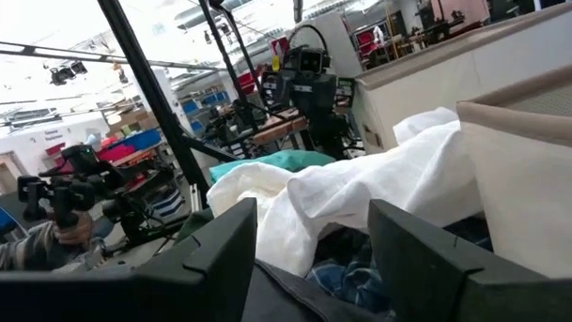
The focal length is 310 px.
the spot at <331, 302> further than 5in from cam
Yes.

between the spot at <416, 221> and the spot at <376, 160> which is further from camera
The spot at <376, 160>.

What distance is the spot at <418, 286> from the camera at?
3in.

Determine whether the spot at <394, 266> is positioned at a distance of less than 7.7in from the camera.
Yes.

The spot at <524, 63> — depth?
16in.

